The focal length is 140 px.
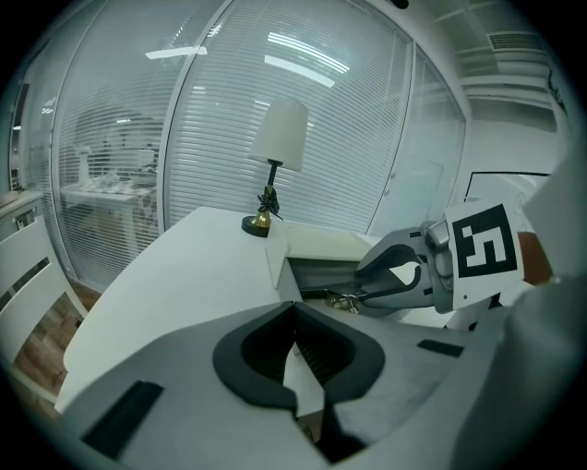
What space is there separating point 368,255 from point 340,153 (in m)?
0.568

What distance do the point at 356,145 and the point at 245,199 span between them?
584 mm

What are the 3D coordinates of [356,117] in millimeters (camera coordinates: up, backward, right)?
(554, -506, 298)

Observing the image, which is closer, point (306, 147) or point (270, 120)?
point (270, 120)

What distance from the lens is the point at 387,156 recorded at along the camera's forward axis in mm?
615

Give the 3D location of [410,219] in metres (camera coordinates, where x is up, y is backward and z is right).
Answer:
(0.115, -0.854, 0.869)

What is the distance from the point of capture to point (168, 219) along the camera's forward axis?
51.0 centimetres

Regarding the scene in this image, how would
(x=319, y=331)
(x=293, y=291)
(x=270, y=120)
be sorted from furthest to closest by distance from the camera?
(x=270, y=120) → (x=293, y=291) → (x=319, y=331)

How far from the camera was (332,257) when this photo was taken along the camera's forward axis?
23.1 cm

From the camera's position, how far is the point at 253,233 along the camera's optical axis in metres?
0.401

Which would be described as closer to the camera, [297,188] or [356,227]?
[297,188]

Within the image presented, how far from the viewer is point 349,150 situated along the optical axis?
22.46 inches

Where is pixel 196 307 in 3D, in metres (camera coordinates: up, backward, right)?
(-0.100, -0.158, -0.135)

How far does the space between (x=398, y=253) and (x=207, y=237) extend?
0.398 m

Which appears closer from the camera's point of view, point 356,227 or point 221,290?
point 221,290

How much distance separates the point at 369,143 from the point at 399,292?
2.391 ft

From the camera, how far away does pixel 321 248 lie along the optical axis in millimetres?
246

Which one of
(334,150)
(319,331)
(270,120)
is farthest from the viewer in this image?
(334,150)

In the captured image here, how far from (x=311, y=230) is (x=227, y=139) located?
0.492m

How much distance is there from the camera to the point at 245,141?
476mm

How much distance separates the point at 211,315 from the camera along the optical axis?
0.512 feet

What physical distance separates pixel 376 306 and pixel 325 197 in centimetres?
56.3

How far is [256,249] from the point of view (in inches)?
13.25
